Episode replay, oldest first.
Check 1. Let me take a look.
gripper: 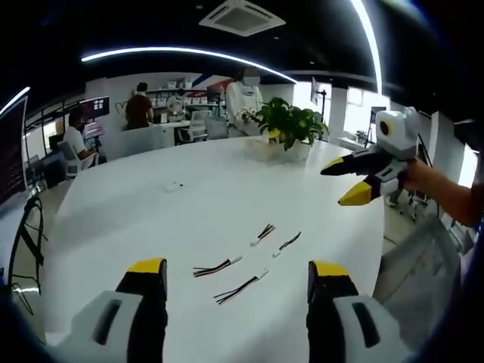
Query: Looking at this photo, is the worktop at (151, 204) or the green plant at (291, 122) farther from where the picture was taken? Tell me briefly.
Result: Looks like the green plant.
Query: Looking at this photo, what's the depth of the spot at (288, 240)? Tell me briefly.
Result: Close to 31.7 cm.
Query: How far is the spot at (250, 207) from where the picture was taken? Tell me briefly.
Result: 42.1 cm from the camera.
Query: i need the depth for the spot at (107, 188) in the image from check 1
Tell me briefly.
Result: Maybe 45.1 cm.
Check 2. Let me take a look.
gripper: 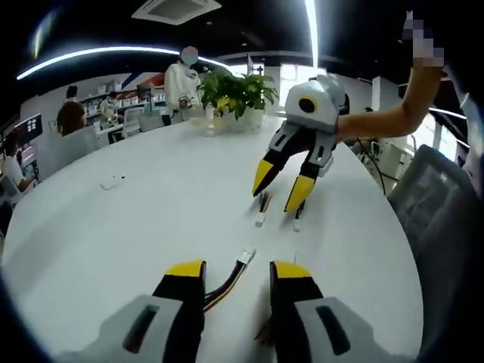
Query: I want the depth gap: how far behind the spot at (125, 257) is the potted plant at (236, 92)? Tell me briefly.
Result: Estimated 46.1 cm.
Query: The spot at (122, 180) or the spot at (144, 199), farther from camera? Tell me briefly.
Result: The spot at (122, 180).
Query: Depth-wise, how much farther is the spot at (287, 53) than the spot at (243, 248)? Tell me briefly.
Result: 332.1 cm behind.
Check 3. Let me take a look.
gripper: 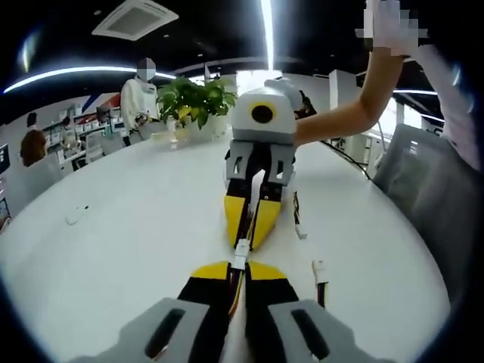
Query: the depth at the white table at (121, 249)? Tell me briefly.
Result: 13.5 cm from the camera.
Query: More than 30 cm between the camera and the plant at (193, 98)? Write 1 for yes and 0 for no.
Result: 1
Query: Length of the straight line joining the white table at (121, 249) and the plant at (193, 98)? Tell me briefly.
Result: Best guess: 60.2 cm.
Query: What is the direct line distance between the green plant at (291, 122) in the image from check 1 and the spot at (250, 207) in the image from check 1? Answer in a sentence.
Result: The distance is about 50.3 cm.
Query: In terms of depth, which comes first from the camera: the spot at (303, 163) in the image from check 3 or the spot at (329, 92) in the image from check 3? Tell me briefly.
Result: The spot at (303, 163) in the image from check 3.
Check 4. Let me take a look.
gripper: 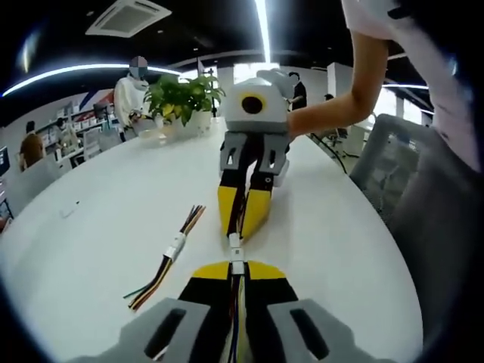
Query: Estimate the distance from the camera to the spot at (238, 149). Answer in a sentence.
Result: The spot at (238, 149) sits about 18.7 cm away.
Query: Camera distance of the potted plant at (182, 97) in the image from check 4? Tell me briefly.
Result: Depth: 55.9 cm.
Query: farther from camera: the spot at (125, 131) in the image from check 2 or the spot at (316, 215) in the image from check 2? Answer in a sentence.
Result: The spot at (125, 131) in the image from check 2 is more distant.
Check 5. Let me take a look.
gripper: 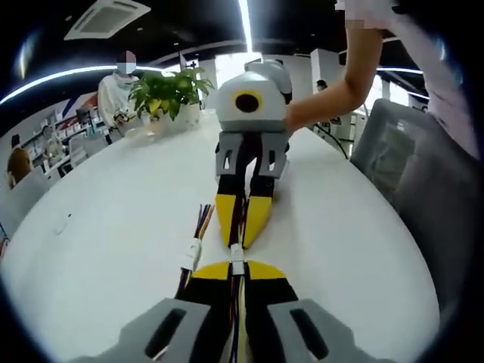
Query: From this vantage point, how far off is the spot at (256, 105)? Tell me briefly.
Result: 14.5 cm from the camera.
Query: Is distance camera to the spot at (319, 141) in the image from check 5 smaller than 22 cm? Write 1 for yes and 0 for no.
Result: 0
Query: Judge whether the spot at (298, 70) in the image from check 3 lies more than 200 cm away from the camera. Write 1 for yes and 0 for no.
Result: 1
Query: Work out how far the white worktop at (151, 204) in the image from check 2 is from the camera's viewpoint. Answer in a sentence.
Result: The depth is 22.8 cm.
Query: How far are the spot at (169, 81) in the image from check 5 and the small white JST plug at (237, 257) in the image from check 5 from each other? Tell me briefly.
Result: Just about 66.4 cm.
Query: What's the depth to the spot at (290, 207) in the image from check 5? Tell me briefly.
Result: 18.9 cm.
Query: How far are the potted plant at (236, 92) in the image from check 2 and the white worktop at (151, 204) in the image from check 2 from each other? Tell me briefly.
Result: Approximately 58.0 cm.
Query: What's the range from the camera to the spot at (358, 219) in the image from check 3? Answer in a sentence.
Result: The camera is 17.3 cm from the spot at (358, 219) in the image from check 3.
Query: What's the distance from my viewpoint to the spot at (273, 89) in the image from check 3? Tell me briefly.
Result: Roughly 16.7 cm from the viewpoint.
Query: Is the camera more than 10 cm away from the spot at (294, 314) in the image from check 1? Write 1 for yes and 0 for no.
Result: 1
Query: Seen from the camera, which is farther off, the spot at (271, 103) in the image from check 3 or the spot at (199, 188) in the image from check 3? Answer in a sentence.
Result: The spot at (199, 188) in the image from check 3 is deeper.
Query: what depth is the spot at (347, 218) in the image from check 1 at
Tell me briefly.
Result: Close to 38.5 cm.
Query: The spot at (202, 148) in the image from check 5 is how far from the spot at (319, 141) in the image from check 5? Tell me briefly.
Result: 32.8 cm
